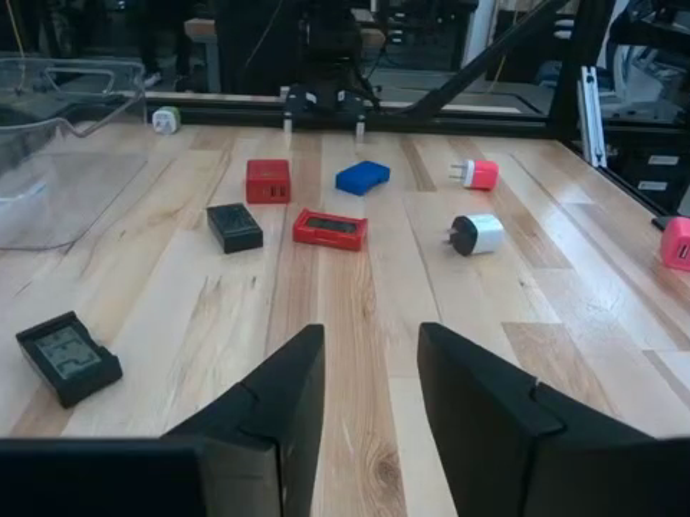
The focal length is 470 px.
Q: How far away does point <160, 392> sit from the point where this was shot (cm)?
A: 27.0 cm
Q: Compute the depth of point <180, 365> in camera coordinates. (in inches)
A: 11.4 in
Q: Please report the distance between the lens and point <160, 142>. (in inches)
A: 24.8 in
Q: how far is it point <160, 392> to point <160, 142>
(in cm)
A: 45.5 cm
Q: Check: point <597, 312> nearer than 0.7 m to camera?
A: yes
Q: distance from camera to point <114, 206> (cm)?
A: 46.6 cm
